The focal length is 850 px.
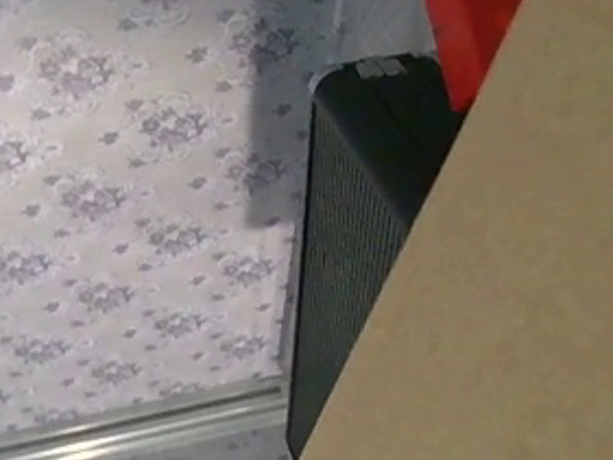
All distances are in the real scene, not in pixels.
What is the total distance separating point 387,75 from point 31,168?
30.6 centimetres

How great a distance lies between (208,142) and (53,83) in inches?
5.07

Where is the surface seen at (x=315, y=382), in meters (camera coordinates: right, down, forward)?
(0.005, 0.090, 0.502)

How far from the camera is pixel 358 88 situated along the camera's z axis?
0.400 meters

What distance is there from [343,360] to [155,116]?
25.6 centimetres

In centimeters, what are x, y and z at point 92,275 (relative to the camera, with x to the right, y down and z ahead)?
(-18.0, 3.8, 70.2)

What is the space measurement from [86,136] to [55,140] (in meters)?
0.022

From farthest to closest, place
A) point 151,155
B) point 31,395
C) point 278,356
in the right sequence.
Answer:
point 278,356, point 31,395, point 151,155

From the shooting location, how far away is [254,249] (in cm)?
74.6

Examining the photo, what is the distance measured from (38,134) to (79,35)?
0.081 m

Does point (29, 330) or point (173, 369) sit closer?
point (29, 330)

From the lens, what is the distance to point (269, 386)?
2.938ft

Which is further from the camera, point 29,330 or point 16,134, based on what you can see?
point 29,330

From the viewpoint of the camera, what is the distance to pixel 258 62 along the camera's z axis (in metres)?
0.608

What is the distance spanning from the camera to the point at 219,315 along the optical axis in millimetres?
797

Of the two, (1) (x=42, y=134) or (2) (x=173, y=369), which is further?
(2) (x=173, y=369)

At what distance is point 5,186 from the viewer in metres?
0.607

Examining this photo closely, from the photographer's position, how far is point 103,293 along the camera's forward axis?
72.2 cm

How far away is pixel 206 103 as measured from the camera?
0.617 meters

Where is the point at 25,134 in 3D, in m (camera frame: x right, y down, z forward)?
(-0.195, -0.067, 0.581)

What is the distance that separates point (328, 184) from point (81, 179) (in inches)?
10.70

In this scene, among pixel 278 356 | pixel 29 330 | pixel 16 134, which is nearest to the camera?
pixel 16 134

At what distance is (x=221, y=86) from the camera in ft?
2.004
